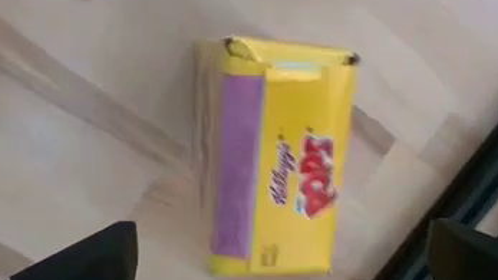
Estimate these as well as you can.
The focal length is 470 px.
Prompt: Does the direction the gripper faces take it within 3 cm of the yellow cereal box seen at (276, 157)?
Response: Yes.

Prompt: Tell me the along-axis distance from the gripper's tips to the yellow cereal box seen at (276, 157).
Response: 2.8 cm.

